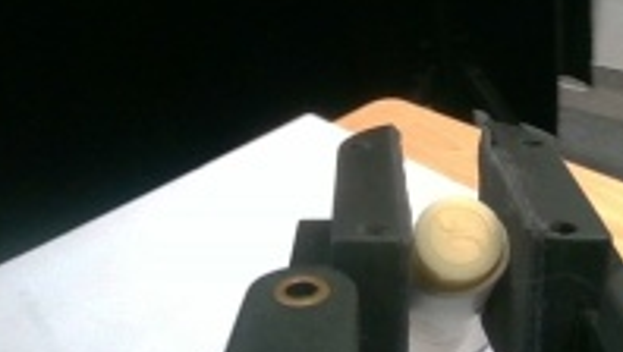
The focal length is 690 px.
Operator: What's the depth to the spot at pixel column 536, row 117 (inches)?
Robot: ~60.0 inches
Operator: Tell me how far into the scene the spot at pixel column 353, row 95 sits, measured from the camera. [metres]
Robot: ~1.436 metres
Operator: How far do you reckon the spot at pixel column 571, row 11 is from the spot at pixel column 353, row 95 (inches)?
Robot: ~32.8 inches
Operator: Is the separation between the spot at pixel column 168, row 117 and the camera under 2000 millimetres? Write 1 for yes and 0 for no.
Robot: 1
